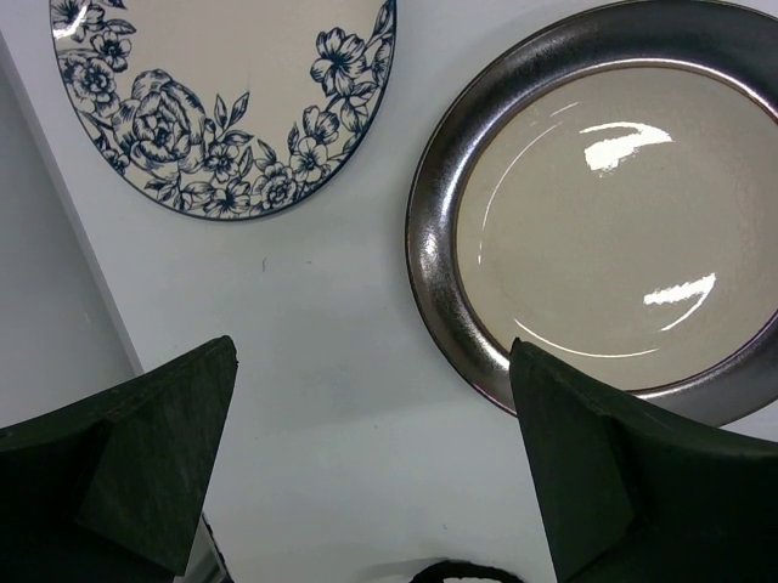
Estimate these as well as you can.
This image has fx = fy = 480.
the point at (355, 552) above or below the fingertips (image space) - below
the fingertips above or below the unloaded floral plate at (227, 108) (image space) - below
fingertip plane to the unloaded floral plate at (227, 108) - 7.6 inches
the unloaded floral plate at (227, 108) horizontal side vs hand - left
